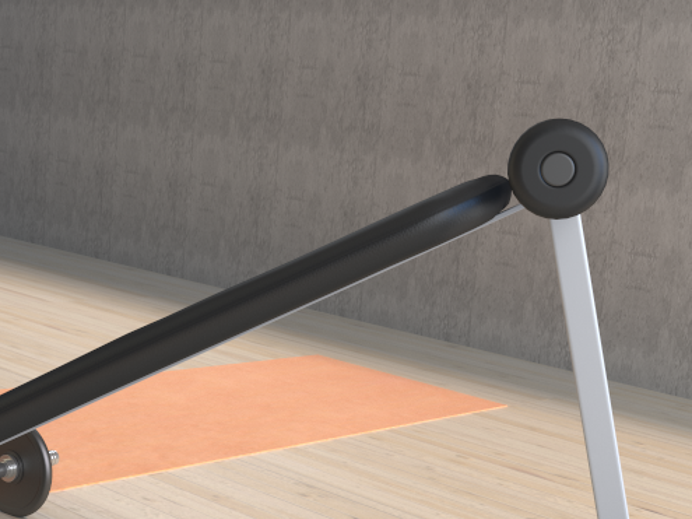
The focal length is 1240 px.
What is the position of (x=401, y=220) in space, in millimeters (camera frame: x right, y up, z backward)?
(49, 34, -1093)

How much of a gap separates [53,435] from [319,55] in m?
2.46

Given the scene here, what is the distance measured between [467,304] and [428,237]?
326 cm

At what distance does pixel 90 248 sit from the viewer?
570 centimetres

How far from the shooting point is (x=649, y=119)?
3.87 m

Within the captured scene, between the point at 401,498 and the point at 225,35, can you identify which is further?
the point at 225,35

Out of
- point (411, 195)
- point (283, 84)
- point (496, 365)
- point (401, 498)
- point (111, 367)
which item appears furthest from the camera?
point (283, 84)

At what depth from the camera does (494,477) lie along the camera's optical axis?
2.68 metres

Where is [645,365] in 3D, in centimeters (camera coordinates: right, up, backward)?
(94, -33, -388)

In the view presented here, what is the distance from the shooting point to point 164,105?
17.5 feet

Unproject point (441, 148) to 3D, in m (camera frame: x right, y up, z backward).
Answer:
(0.33, 0.38, -4.39)

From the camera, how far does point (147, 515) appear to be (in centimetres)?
220

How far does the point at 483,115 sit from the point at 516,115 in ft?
0.44

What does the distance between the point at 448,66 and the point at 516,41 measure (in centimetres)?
29

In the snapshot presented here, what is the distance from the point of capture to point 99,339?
3.78 m

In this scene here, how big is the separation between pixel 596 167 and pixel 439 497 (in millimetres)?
1580

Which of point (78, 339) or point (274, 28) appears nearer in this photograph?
point (78, 339)

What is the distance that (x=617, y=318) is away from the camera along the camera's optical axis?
394cm

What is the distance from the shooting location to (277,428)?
2.90m

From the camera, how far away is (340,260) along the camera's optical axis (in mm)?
1100

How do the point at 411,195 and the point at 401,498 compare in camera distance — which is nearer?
the point at 401,498

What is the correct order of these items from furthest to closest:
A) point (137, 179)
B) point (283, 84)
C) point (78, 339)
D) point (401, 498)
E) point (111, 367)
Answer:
point (137, 179) → point (283, 84) → point (78, 339) → point (401, 498) → point (111, 367)

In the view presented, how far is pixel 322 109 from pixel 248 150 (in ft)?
1.39
